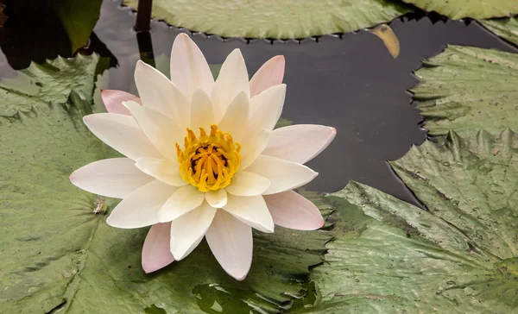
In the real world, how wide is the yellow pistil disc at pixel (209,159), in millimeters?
36 millimeters
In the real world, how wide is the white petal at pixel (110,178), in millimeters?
21 millimeters
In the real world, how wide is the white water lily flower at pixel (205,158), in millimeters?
129 millimeters
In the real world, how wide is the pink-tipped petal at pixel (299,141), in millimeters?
22 millimeters
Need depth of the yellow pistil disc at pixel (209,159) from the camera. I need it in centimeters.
42.3 centimeters
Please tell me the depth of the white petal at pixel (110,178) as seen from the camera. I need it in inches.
16.8 inches
